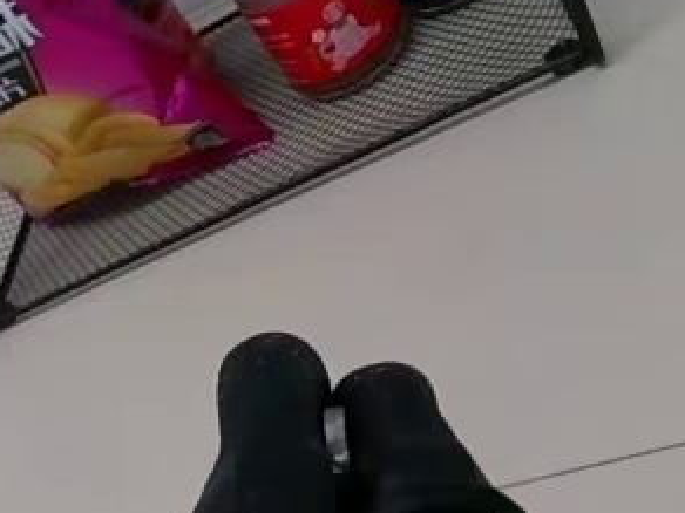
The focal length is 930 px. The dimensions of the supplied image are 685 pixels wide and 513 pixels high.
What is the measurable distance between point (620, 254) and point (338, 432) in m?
0.211

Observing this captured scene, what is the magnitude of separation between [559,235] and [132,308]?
0.181m

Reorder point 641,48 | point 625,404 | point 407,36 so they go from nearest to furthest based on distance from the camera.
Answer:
point 625,404
point 641,48
point 407,36

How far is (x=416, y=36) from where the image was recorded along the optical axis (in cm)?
42.4

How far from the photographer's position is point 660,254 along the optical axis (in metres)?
0.278

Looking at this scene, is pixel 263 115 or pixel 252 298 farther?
pixel 263 115

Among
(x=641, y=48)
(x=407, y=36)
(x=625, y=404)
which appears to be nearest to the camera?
(x=625, y=404)

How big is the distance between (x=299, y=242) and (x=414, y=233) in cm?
5.1

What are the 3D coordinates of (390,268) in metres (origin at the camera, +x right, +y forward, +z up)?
(0.016, 0.329, -0.004)

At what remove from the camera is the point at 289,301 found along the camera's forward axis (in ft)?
1.123

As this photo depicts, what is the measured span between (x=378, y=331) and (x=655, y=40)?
0.471ft

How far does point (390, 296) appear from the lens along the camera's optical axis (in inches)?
12.58

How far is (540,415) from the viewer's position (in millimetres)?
257

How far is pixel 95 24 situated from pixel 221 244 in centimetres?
10.1

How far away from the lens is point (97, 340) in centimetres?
38.6

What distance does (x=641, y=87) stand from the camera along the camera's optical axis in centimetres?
33.3

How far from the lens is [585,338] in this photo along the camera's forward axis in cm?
26.9

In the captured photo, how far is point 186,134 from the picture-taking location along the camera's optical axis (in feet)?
1.328

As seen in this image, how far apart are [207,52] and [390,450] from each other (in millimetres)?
423

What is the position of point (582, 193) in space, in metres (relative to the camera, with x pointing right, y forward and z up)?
(0.076, 0.311, 0.020)

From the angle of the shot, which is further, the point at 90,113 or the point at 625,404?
the point at 90,113

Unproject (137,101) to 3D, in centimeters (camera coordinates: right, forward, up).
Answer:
(-8.5, 38.3, 6.4)

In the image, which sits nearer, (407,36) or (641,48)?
(641,48)
